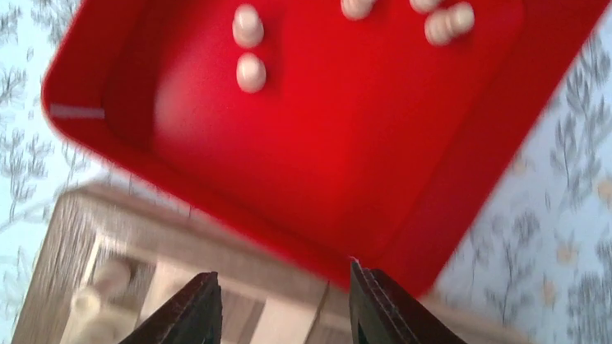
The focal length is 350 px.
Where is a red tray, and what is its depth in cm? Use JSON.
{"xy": [346, 162], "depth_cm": 20.2}
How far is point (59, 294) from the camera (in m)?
0.179
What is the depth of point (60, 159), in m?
0.194
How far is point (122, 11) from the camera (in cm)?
16.4
